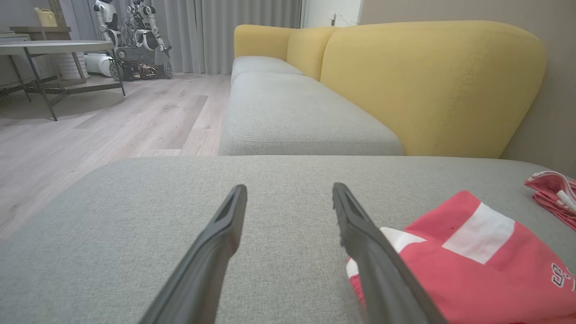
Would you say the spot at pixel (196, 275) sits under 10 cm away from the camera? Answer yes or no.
yes
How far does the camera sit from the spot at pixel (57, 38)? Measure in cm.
roughly 198.9 cm
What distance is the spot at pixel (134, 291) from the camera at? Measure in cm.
roughly 19.0 cm
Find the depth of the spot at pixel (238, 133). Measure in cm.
roughly 61.0 cm
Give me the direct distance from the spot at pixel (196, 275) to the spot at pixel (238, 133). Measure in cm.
roughly 57.3 cm
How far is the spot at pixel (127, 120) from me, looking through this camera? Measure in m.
roughly 1.499 m
